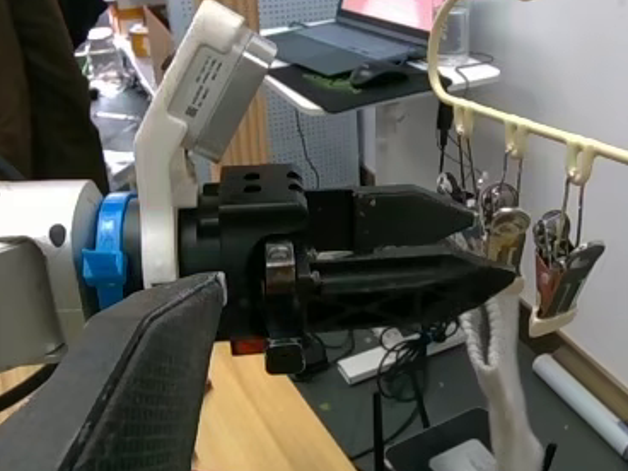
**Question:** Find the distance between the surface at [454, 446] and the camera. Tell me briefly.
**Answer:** 120.1 cm or so.

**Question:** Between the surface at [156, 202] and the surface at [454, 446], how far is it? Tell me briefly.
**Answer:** Roughly 111.1 cm.

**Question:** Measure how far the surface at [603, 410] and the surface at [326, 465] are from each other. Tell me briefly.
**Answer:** Just about 110.3 cm.

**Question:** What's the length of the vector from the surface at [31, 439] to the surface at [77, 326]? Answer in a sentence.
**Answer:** That's roughly 16.3 cm.

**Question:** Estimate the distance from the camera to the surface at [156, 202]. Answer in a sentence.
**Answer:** It's roughly 20.8 cm from the lens.

